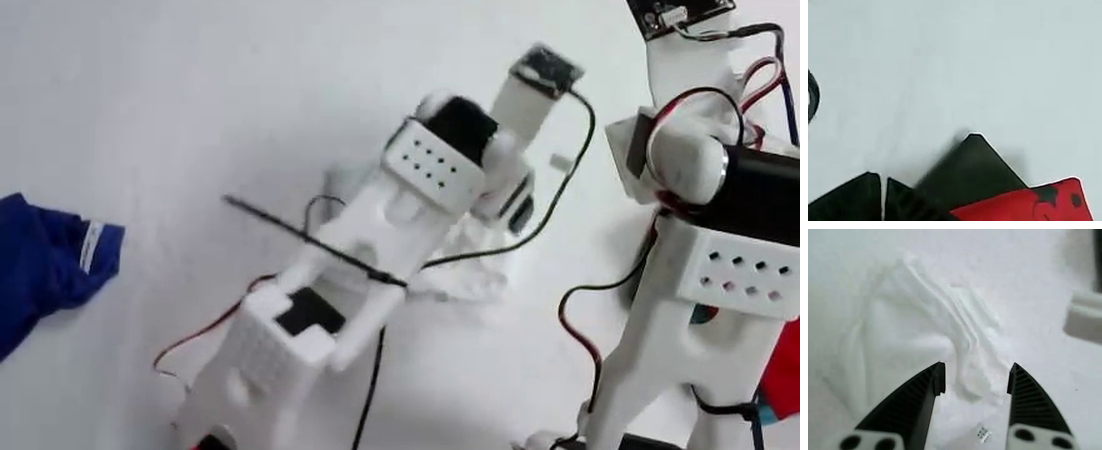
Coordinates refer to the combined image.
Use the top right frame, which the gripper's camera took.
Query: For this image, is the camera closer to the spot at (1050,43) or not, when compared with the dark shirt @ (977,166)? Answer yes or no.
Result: No.
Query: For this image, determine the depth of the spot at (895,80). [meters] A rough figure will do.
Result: 0.35 meters.
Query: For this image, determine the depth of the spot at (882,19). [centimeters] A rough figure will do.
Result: 36 centimeters.
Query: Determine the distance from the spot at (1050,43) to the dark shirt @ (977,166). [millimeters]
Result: 136 millimeters.
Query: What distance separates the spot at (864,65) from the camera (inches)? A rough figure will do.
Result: 14 inches.
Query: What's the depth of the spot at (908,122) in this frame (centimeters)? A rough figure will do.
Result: 35 centimeters.
